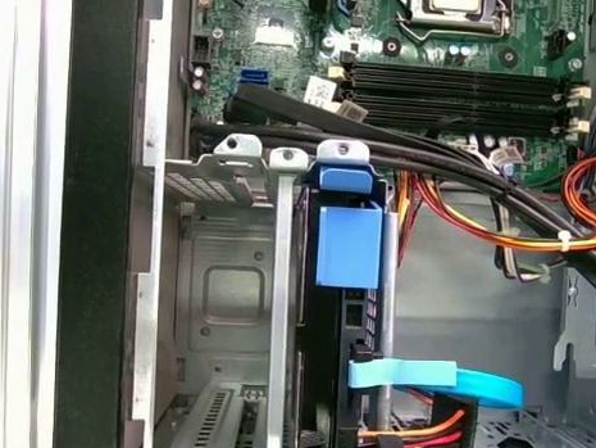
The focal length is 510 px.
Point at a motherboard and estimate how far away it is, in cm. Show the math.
Location: (405, 35)
Edges: (193, 50), (583, 61)
Span in the image = √((583 - 193)² + (61 - 50)²) = 390 px
Real span ≈ 24.1 cm
Depth = focal length × real span / span in the image = 510 × 24.1 / 390 = 31.5 cm
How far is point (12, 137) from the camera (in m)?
0.308
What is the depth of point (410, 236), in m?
0.329
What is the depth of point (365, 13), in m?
0.309
